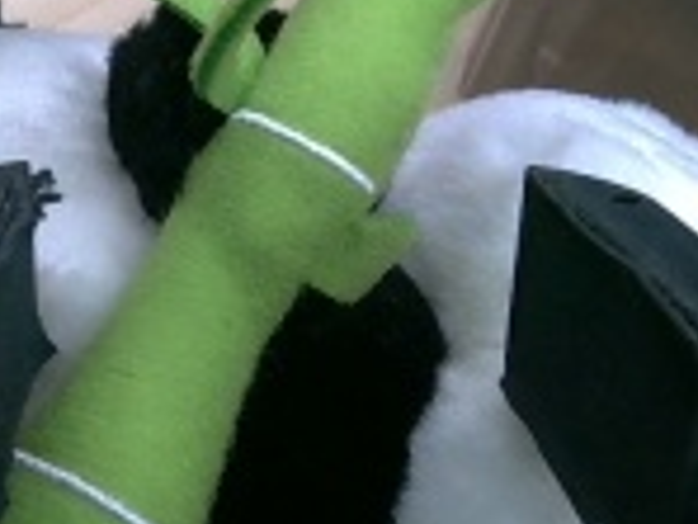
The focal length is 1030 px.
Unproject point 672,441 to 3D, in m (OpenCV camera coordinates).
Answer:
(0.022, 0.013, 0.078)

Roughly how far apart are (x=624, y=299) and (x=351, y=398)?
4.2 centimetres

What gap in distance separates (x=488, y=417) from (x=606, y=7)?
141 millimetres

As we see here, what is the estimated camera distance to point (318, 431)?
11.7cm

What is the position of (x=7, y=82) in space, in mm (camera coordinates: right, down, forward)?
(-44, -23, 127)

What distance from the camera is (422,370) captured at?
0.114m

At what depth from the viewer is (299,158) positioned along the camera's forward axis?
107 millimetres

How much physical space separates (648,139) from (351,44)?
0.112 feet

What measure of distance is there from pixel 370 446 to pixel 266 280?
0.023 metres

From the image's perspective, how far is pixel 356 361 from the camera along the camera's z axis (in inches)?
4.66

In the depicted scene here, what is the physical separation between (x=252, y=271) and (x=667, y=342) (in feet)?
0.144

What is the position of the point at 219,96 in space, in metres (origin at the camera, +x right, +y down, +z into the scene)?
(-0.014, -0.018, 0.108)

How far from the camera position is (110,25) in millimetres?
265

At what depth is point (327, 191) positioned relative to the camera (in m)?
0.108

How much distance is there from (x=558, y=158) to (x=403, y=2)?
0.027m

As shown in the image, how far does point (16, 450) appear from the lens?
8.5cm

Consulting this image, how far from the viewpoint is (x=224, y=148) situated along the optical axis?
108 millimetres

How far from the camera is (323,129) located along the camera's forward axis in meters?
0.107
